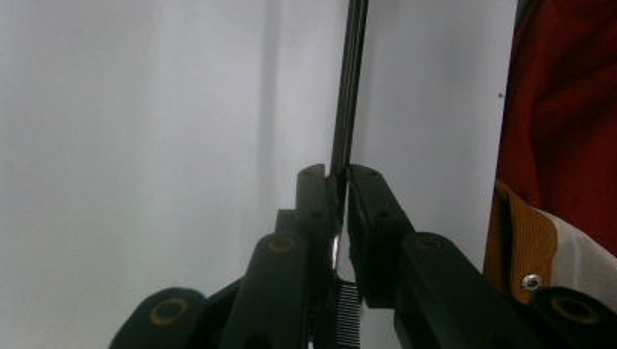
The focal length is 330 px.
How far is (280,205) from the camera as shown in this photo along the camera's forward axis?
147mm

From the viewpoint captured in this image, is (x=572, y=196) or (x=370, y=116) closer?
(x=370, y=116)

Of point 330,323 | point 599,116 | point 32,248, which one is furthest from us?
point 599,116

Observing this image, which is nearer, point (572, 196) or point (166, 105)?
point (166, 105)

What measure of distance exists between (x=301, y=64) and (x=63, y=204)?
0.121m

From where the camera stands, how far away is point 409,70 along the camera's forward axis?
5.89 inches

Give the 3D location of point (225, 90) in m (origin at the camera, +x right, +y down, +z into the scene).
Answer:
(-0.037, -0.037, 0.145)

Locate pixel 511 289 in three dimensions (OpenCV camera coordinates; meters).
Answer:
(0.127, 0.072, 0.207)

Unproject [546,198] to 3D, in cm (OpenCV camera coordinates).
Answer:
(14.2, 1.4, 19.7)

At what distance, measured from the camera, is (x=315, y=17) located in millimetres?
148

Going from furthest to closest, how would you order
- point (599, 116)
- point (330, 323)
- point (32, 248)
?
point (599, 116) > point (32, 248) > point (330, 323)

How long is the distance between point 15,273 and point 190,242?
75 mm

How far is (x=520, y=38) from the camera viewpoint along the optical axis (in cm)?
21.1

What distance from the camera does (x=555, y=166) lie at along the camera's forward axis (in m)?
0.195

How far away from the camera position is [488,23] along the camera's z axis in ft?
0.497

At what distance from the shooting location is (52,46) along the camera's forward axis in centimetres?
14.1

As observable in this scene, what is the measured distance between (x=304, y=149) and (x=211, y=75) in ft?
0.173

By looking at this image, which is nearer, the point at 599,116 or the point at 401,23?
the point at 401,23

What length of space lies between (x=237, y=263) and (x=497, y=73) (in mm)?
146

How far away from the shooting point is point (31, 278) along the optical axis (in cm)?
14.0

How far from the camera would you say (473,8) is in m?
0.152

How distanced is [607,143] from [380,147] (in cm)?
13.5

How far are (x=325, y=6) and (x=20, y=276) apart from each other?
0.585 feet
